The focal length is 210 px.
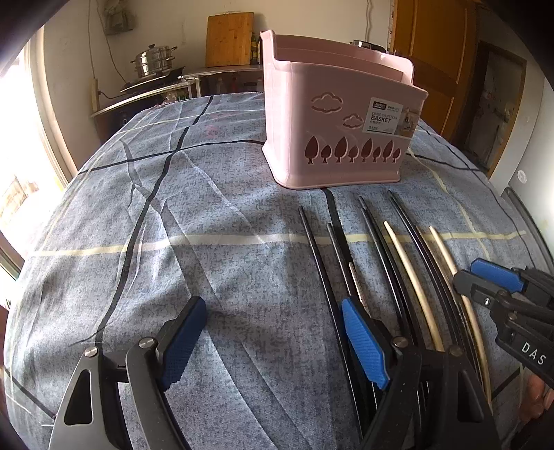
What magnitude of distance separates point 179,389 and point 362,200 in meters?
0.19

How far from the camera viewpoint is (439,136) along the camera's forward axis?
0.35 metres

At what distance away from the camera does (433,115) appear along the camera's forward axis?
1.04 metres

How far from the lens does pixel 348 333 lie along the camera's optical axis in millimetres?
104

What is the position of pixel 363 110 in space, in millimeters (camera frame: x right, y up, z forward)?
(72, 106, 137)

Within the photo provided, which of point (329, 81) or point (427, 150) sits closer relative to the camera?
point (329, 81)

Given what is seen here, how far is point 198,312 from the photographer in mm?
103

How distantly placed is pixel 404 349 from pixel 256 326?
0.08 metres

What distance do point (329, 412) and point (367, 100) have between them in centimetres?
21.0

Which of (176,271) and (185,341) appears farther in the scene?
(176,271)

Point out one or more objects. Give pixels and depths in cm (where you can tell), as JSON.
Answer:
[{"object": "cutting board", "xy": [229, 35]}, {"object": "steel pot", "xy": [154, 64]}, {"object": "pink divided chopstick basket", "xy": [332, 114], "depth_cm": 13.9}]

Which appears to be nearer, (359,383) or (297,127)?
(359,383)

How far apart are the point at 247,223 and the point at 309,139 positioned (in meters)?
0.08

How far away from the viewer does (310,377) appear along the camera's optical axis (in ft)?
0.30

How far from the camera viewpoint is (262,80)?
111.7 cm

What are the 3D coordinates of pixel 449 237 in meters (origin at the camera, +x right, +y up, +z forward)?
(0.166, 0.005, 0.152)

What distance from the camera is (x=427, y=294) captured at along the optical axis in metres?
0.12

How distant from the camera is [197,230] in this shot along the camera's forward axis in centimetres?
15.0
